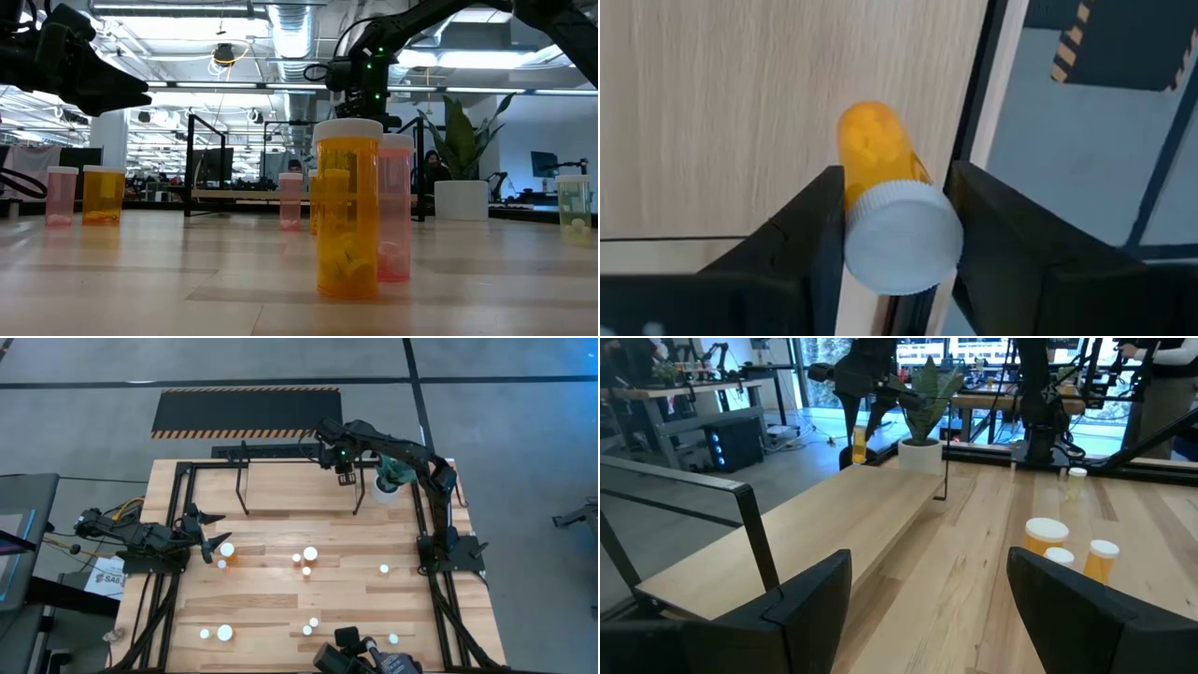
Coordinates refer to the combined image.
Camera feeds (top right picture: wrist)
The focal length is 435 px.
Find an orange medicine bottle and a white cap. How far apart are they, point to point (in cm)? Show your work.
Orange medicine bottle: at (877, 150), depth: about 11.7 cm
White cap: at (866, 248), depth: about 8.8 cm
Difference across the image: about 1.8 cm
Depth difference = 11.7 - 8.8 = 2.9 cm
Total distance = sqrt(difference across the image^2 + depth difference^2) = sqrt(1.8^2 + 2.9^2) = 3.4 cm
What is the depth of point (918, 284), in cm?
9.1
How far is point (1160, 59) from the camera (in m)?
1.315
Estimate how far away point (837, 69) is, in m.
0.167
